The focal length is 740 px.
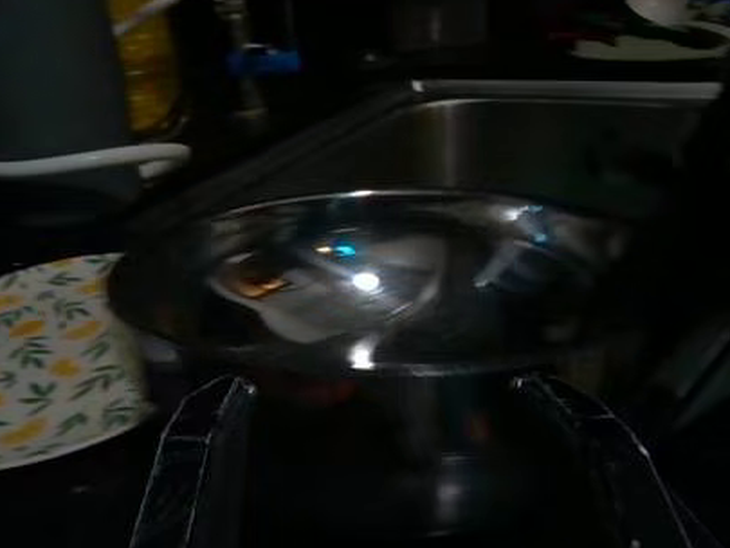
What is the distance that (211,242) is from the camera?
0.259m

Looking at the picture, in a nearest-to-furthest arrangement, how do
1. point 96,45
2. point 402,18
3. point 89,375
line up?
point 89,375 < point 96,45 < point 402,18

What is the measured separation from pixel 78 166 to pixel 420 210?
285mm

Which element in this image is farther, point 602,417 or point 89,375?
point 89,375

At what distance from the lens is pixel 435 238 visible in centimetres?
27.4

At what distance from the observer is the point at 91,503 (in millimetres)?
252

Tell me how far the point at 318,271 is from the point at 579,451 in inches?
7.41

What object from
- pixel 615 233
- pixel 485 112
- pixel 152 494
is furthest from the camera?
pixel 485 112

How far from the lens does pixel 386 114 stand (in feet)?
2.748

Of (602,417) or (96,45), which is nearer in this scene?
(602,417)

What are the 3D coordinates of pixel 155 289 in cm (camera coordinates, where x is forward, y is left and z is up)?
(23.0, 6.7, -0.5)

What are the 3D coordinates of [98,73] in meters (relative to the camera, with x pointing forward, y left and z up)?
(0.492, 0.181, 0.136)

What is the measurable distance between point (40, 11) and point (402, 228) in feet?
1.041

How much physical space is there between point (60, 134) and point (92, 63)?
2.05 inches

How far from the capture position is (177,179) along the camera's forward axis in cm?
58.4

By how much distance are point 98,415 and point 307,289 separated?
0.353 ft

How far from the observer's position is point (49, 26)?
1.511ft

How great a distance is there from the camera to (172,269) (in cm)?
24.2

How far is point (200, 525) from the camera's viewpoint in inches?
2.80

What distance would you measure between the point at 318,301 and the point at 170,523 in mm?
186

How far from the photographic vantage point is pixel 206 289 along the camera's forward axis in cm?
24.5

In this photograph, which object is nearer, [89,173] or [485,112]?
[89,173]

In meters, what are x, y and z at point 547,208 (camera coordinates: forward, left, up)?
(0.266, -0.065, 0.024)
